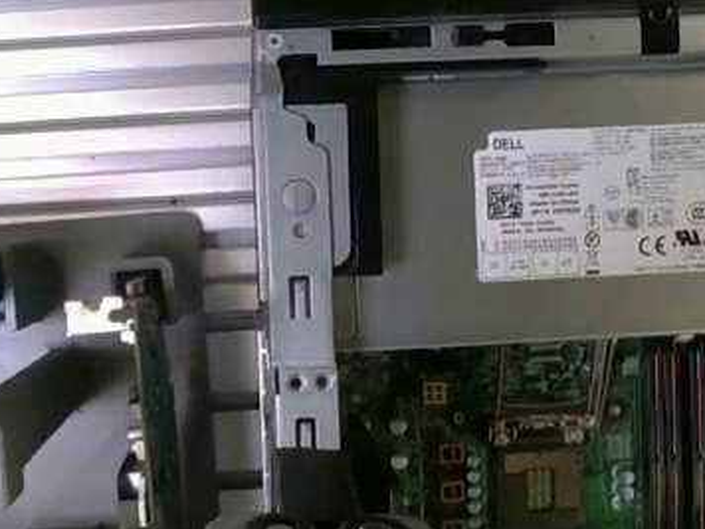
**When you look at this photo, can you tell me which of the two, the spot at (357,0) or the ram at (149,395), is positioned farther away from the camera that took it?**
The ram at (149,395), I'd say.

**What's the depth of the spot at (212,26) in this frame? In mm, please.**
366 mm or so.

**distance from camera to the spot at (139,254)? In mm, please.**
Roughly 362 mm from the viewpoint.

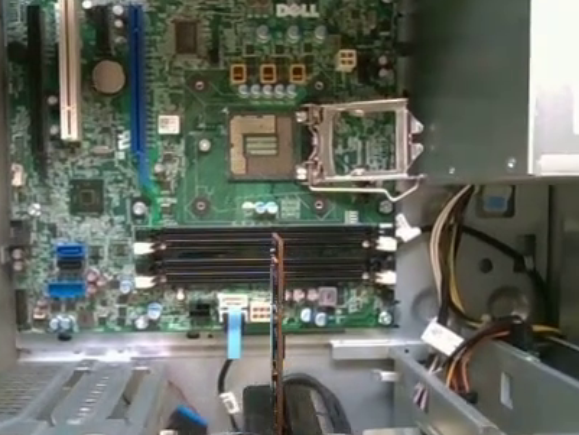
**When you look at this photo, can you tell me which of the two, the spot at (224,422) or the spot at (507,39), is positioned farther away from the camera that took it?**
The spot at (224,422), I'd say.

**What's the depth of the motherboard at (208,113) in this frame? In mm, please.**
360 mm or so.

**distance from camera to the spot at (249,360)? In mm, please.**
Roughly 381 mm from the viewpoint.

